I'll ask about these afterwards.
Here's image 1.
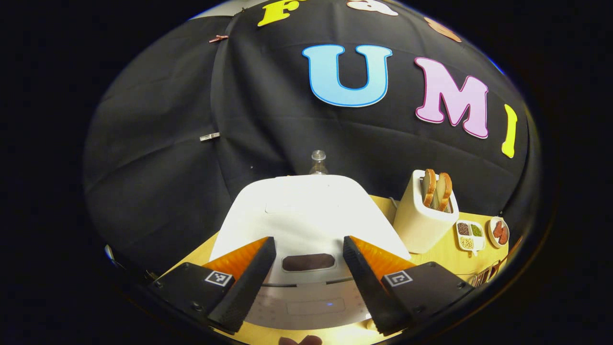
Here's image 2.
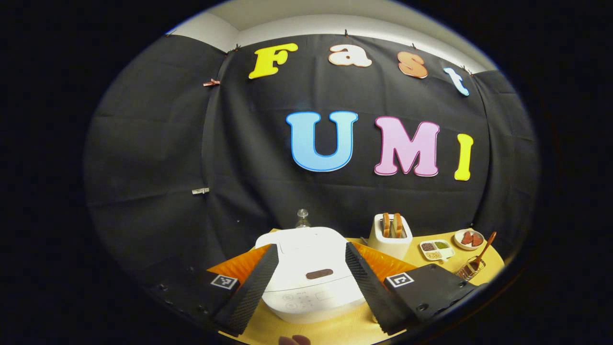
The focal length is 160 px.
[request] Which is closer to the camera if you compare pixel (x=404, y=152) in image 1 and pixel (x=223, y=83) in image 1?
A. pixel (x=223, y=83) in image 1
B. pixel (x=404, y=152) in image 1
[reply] B
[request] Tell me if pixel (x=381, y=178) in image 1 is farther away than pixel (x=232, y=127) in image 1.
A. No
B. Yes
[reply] A
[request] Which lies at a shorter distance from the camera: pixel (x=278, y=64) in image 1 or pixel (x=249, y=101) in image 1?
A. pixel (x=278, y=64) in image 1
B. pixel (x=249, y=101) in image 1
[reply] A
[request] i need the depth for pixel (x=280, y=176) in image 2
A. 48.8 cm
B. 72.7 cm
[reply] B
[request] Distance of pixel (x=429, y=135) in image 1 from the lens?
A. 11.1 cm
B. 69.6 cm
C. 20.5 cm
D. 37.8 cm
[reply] D
